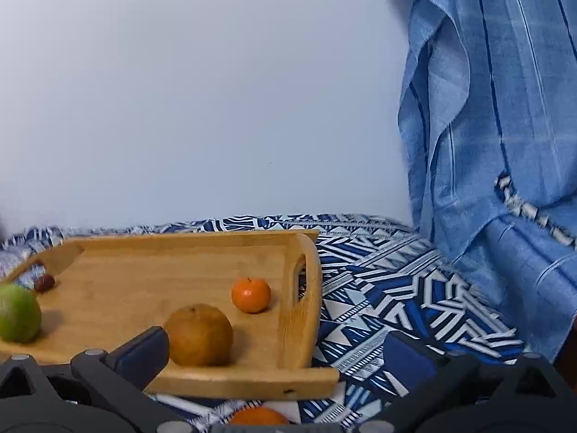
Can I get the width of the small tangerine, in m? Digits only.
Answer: 0.036
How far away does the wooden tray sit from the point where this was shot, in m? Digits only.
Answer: 0.388
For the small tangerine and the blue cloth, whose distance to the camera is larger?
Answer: blue cloth
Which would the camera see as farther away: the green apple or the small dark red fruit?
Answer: small dark red fruit
